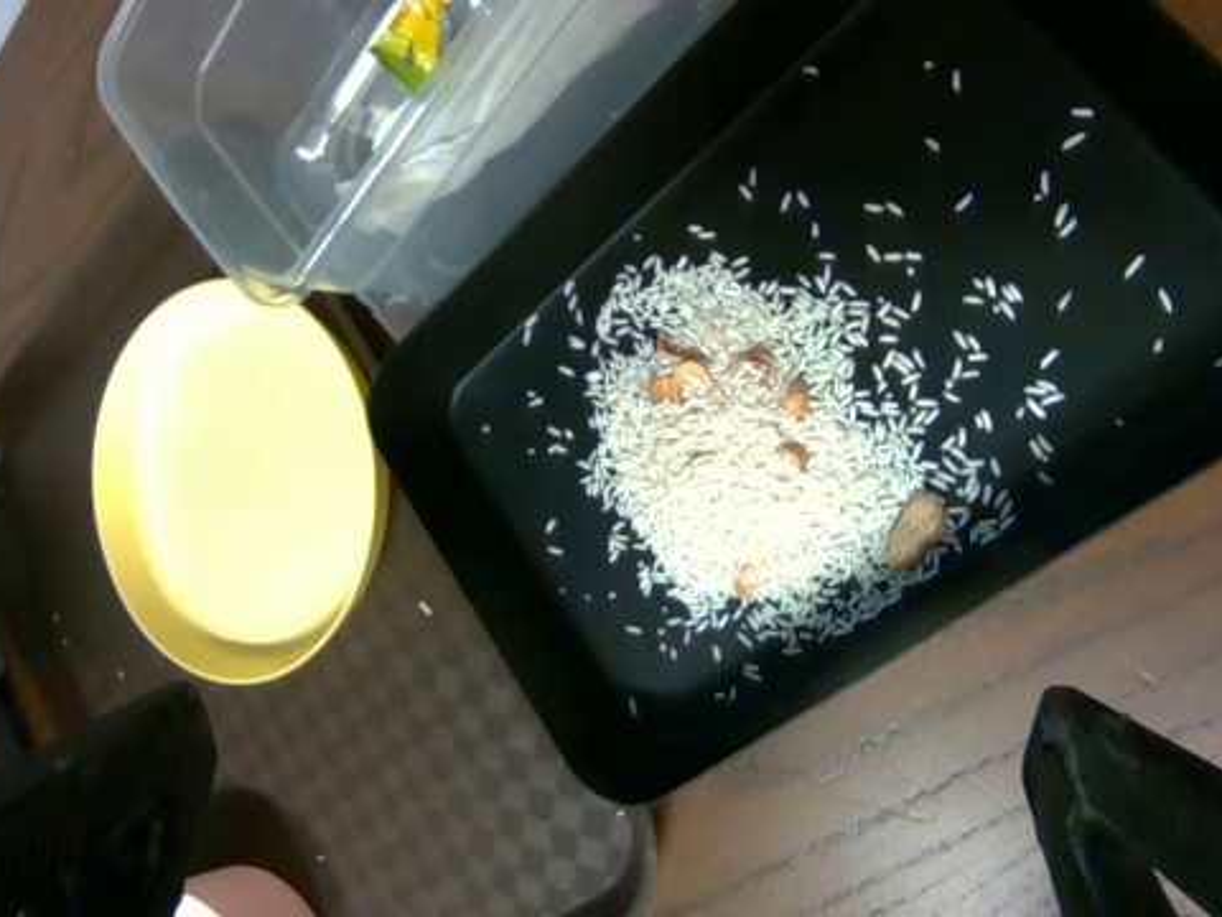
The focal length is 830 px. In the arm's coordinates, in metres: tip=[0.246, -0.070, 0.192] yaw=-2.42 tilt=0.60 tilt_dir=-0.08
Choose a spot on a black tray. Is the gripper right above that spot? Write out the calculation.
Black tray: at (805, 98)
Spot straight below the gripper: (869, 553)
Gap right in the picture ≈ -0.022 m
Gap up in the picture ≈ 0.157 m
Picture right, in the arm's axes = (cos(yaw), sin(yaw)) = (cos(-2.42), sin(-2.42)) = (-0.751, -0.661)
Picture up, in the arm's axes = (-sin(yaw), cos(yaw)) = (0.661, -0.751)
Move = gap right × picture right + gap up × picture up = -0.022 × (-0.751, -0.661) + 0.157 × (0.661, -0.751) = (0.120, -0.103) m
Goal = tip + move = (0.246, -0.070) + (0.120, -0.103) = (0.366, -0.173) m
Distance to move = √(0.120² + (-0.103)²) = 0.158 m
Lined up (within 0.02 m)? 0.158 ≥ 0.02, so no
